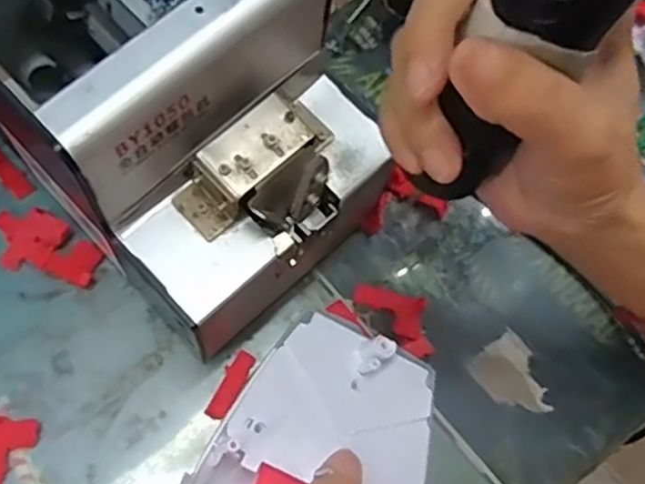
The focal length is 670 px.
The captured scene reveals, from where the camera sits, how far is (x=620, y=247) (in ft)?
0.84

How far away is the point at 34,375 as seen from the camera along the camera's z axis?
0.33 meters

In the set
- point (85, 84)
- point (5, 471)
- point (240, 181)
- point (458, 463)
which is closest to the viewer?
point (85, 84)

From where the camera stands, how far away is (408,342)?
355 millimetres

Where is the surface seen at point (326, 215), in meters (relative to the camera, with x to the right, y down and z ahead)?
(0.001, -0.012, 0.299)

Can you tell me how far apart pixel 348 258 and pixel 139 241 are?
0.13m

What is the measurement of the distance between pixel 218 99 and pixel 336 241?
0.373 feet

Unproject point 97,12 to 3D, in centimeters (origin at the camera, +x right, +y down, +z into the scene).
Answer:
(-9.4, -9.6, 28.0)

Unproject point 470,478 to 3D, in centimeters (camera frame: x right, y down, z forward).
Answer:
(7.4, 11.9, 33.8)

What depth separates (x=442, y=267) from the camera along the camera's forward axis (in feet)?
1.22

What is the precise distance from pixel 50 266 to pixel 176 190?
10.1 cm

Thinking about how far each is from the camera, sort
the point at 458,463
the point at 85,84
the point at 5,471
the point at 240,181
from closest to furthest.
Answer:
the point at 85,84 < the point at 240,181 < the point at 5,471 < the point at 458,463

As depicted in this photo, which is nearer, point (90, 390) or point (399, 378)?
point (399, 378)

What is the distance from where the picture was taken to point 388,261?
370 mm

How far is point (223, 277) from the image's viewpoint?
27.7 centimetres

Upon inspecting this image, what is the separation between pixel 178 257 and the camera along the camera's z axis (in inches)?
10.92

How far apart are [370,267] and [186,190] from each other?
12.4cm

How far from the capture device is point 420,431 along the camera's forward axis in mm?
283

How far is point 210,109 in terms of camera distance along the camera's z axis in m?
0.29

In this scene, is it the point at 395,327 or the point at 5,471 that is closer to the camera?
the point at 5,471

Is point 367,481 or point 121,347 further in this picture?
point 121,347

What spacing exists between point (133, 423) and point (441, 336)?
167 millimetres

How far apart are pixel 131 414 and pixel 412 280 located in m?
0.16
